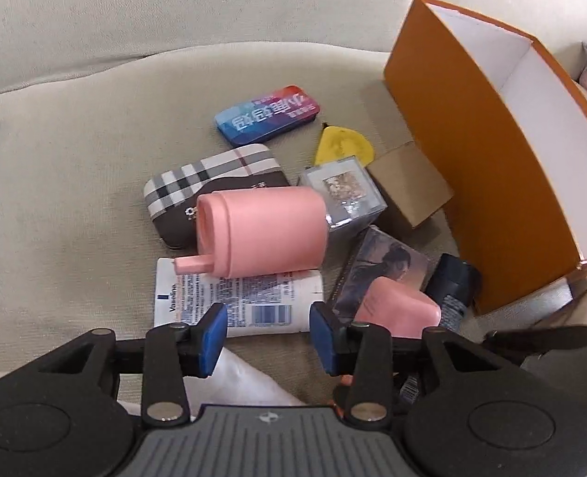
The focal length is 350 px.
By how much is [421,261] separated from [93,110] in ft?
1.044

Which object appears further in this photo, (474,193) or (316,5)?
(316,5)

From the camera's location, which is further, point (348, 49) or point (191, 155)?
point (348, 49)

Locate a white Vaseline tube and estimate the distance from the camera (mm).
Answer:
(238,300), 213 mm

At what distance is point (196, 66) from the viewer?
0.323 m

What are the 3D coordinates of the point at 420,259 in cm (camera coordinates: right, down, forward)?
(9.2, 1.5, 23.8)

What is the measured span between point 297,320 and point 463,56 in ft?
0.772

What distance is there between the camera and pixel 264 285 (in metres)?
0.214

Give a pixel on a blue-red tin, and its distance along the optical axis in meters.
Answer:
[266,113], 0.277 meters

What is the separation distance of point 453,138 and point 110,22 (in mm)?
406

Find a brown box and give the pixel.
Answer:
(406, 182)

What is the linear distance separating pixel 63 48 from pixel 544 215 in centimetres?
52.7

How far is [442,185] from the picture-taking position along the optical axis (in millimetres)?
239

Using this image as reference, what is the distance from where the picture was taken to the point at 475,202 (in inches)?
9.56

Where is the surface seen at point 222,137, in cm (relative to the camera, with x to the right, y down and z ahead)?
(-5.9, -8.5, 28.0)

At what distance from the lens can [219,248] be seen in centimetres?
18.3

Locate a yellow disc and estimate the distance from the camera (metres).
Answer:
(340, 143), 0.274 metres

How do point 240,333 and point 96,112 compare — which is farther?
point 96,112

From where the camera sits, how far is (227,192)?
0.190 meters

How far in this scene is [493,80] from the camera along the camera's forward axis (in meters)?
0.334

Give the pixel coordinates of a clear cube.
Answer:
(343,192)

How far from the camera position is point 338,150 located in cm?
27.1

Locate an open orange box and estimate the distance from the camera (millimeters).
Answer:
(485, 160), 227 millimeters
